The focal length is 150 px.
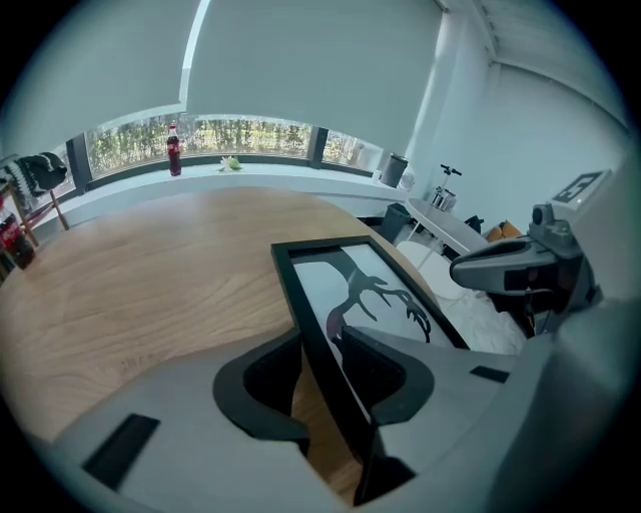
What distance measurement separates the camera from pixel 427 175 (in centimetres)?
143.9

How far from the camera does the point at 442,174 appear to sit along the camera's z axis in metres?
1.553

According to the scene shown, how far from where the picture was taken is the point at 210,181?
0.607 metres

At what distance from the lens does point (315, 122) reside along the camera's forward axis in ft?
2.736

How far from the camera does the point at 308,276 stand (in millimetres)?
144

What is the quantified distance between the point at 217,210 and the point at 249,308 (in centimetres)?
18.9

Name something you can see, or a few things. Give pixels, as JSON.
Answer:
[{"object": "bottle", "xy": [173, 150]}]

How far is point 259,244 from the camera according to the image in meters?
0.162

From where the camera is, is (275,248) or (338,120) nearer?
(275,248)

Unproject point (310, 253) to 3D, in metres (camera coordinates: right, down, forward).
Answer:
(-0.012, 0.000, 0.161)

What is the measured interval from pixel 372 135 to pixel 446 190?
1161 mm

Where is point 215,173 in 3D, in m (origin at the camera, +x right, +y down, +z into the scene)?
(-0.537, -0.407, 0.618)

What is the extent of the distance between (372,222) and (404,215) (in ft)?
1.231

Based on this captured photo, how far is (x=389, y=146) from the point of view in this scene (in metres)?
1.208

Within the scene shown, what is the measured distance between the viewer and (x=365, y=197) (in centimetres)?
120.9

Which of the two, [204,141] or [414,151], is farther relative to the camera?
[414,151]

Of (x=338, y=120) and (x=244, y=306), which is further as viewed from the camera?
(x=338, y=120)

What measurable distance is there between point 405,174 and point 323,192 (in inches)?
41.98
